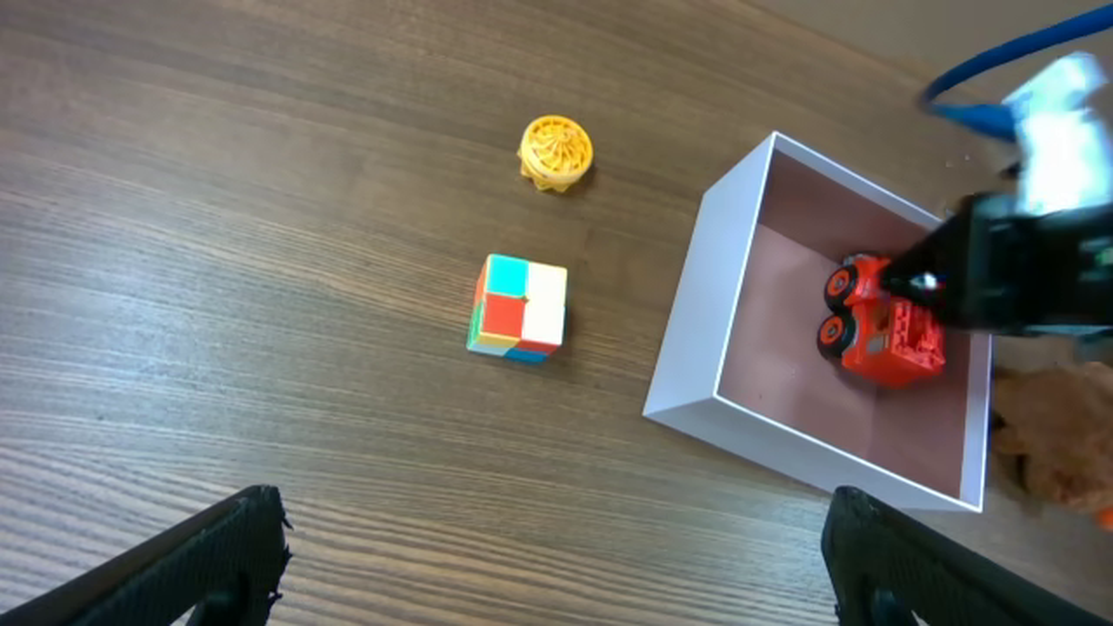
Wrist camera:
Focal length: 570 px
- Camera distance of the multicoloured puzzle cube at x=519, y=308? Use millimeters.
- That's 331 mm.
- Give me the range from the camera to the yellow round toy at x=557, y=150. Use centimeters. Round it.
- Looks like 40 cm.
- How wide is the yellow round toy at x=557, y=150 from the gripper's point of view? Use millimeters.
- Approximately 50 mm.
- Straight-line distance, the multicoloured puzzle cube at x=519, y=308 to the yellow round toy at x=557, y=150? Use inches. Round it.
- I'd say 5 in.
